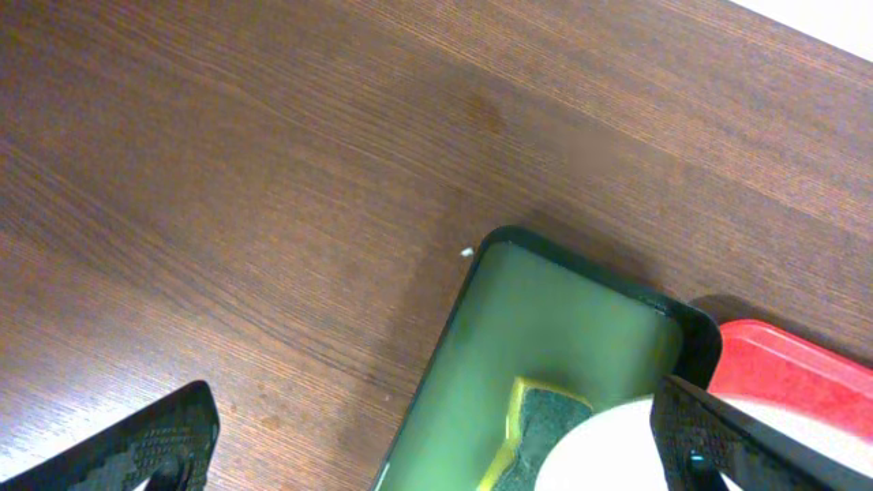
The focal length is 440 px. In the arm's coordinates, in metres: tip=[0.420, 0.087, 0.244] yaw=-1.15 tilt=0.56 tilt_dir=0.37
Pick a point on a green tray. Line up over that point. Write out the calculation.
Green tray: at (546, 328)
Going straight down, the gripper lands at: (426, 323)
Gap right in the picture ≈ 0.094 m
Gap up in the picture ≈ -0.003 m
Picture right, in the arm's axes = (cos(yaw), sin(yaw)) = (cos(-1.15), sin(-1.15)) = (0.408, -0.913)
Picture up, in the arm's axes = (-sin(yaw), cos(yaw)) = (0.913, 0.408)
Move = gap right × picture right + gap up × picture up = 0.094 × (0.408, -0.913) + (-0.003) × (0.913, 0.408) = (0.036, -0.087) m
Goal = tip + move = (0.420, 0.087) + (0.036, -0.087) = (0.456, 0.000) m
Distance to move = √(0.036² + (-0.087)²) = 0.094 m
Lined up before the move (within 0.02 m)? 0.094 ≥ 0.02, so no
